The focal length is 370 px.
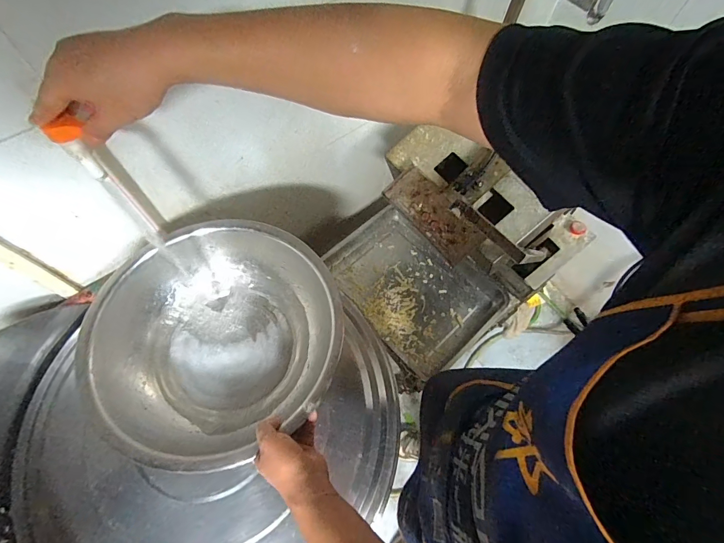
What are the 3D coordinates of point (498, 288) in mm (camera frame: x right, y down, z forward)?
(389, 48, 1053)

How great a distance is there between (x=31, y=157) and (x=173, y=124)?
7.85 inches

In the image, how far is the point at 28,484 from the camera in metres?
0.582

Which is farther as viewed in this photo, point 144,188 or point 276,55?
point 144,188

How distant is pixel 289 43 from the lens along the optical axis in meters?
0.299

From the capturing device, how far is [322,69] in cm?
30.3

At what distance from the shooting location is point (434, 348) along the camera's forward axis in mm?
978

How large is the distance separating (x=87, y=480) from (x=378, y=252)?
2.665 ft

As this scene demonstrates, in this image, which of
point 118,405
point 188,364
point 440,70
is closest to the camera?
point 440,70

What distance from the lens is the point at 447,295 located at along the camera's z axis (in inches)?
41.44

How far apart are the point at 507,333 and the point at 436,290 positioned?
574 millimetres

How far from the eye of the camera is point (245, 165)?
75.8 centimetres

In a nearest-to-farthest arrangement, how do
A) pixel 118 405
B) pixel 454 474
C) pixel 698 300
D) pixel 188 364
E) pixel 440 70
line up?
pixel 698 300, pixel 440 70, pixel 454 474, pixel 118 405, pixel 188 364

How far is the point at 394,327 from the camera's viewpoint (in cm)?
100.0

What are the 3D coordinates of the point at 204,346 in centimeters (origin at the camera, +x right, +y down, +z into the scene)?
(-28.1, 13.4, 65.8)

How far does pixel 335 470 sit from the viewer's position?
59.2cm

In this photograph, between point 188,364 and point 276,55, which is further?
point 188,364

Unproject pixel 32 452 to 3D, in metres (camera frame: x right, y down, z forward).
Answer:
(-0.532, 0.292, 0.597)

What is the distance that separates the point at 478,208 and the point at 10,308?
84.5 cm

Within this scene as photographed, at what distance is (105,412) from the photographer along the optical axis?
50.7cm

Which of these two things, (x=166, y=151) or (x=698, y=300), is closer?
(x=698, y=300)

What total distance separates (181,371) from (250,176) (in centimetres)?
41.3

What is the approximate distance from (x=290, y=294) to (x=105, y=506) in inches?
16.80
